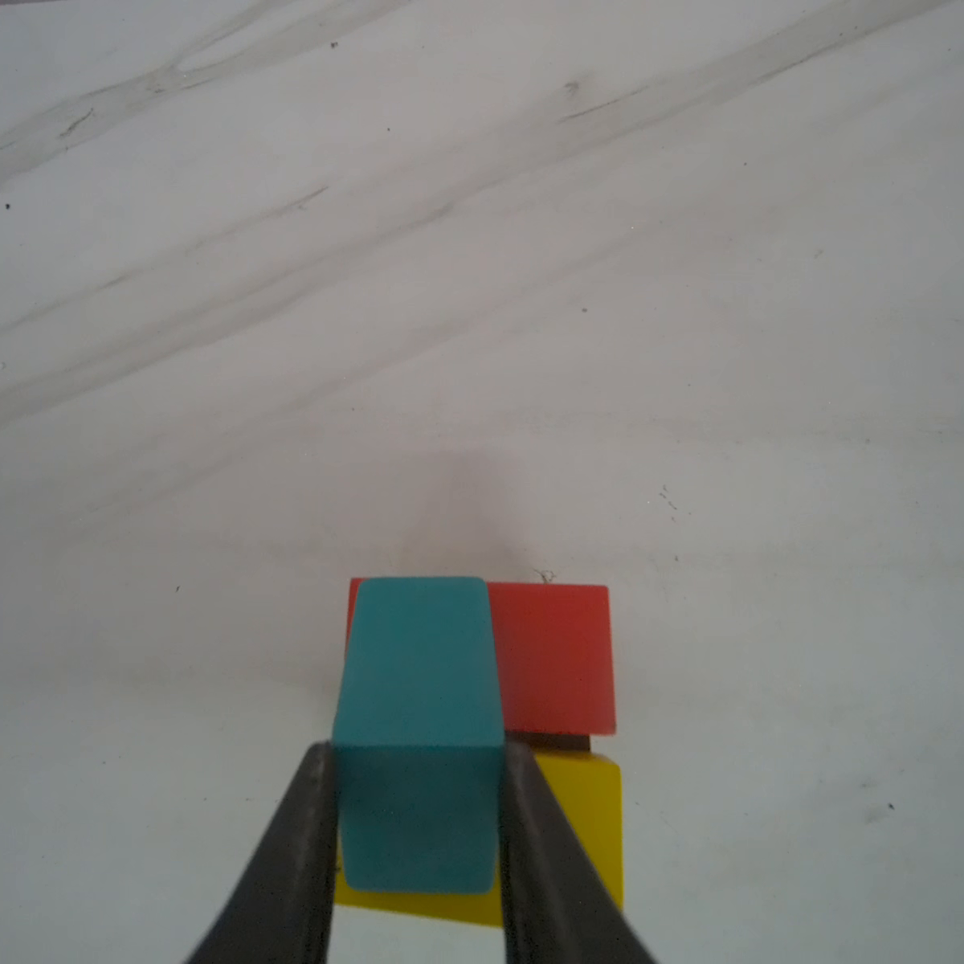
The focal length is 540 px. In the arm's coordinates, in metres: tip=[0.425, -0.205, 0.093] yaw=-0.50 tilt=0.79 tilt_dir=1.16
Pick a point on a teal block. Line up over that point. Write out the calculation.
Teal block: at (412, 668)
Where the gripper would land: (415, 781)
Offset right in the image ≈ -0.002 m
Offset up in the image ≈ 0.017 m
Image right, in the arm's axes = (cos(yaw), sin(yaw)) = (cos(-0.50), sin(-0.50)) = (0.878, -0.479)
Image up, in the arm's axes = (-sin(yaw), cos(yaw)) = (0.479, 0.878)
Move = offset right · image right + offset up · image up = -0.002 · (0.878, -0.479) + 0.017 · (0.479, 0.878) = (0.006, 0.016) m
Goal = tip + move = (0.425, -0.205) + (0.006, 0.016) = (0.431, -0.189) m
Distance to move = √(0.006² + 0.016²) = 0.017 m
Lined up to begin with (within 0.02 m)? 0.017 < 0.02, so yes
